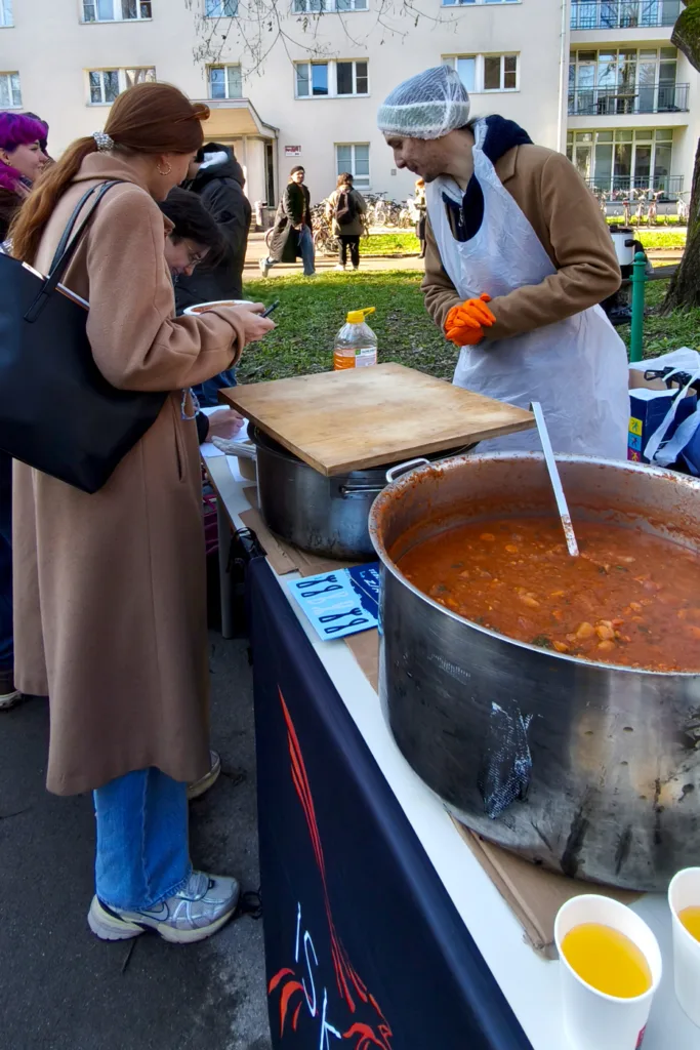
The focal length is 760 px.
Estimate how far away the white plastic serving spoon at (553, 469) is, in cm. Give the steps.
Opposite edges: (534, 401), (575, 557)
True size across the view ≈ 24.1 cm
Apparent size = √((575 - 534)² + (557 - 401)²) = 161 px
Depth = focal length · true size / apparent size = 760 · 24.1 / 161 = 113.8 cm
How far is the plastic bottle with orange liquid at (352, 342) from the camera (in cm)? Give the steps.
Opposite edges: (355, 310), (355, 368)
True size across the view ≈ 18.0 cm
Apparent size = 368 - 310 = 58 px
Depth = focal length · true size / apparent size = 760 · 18.0 / 58 = 235.9 cm
